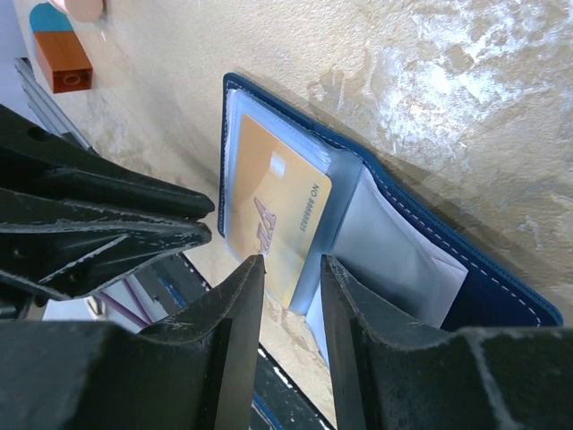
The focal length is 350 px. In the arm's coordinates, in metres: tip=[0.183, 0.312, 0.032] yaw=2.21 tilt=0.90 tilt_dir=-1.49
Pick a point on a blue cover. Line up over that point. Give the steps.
Blue cover: pixel (492, 299)
Spot straight below the gripper: (302, 256)
Error right in the picture ≈ 0.075 m
Error up in the picture ≈ 0.019 m, ignoring height (the point only appears below the landing spot because of the viewpoint)
Picture right, in the arm's axes = (cos(yaw), sin(yaw)) = (cos(2.21), sin(2.21)) = (-0.597, 0.803)
Picture up, in the arm's axes = (-sin(yaw), cos(yaw)) = (-0.803, -0.597)
Move = error right × picture right + error up × picture up = 0.075 × (-0.597, 0.803) + 0.019 × (-0.803, -0.597) = (-0.060, 0.049) m
Target = tip + move = (0.183, 0.312) + (-0.060, 0.049) = (0.123, 0.361) m
Length of the move = √((-0.060)² + 0.049²) = 0.077 m
Already lined up (within 0.02 m)? 0.077 ≥ 0.02, so no
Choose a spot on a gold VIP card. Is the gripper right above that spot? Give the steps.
Gold VIP card: pixel (279, 194)
Spot straight below the gripper: (302, 256)
Error right in the picture ≈ -0.014 m
Error up in the picture ≈ 0.025 m
Picture right, in the arm's axes = (cos(yaw), sin(yaw)) = (cos(2.21), sin(2.21)) = (-0.597, 0.803)
Picture up, in the arm's axes = (-sin(yaw), cos(yaw)) = (-0.803, -0.597)
Move = error right × picture right + error up × picture up = -0.014 × (-0.597, 0.803) + 0.025 × (-0.803, -0.597) = (-0.012, -0.026) m
Target = tip + move = (0.183, 0.312) + (-0.012, -0.026) = (0.171, 0.286) m
Length of the move = √((-0.012)² + (-0.026)²) = 0.029 m
Lined up (within 0.02 m)? 0.029 ≥ 0.02, so no
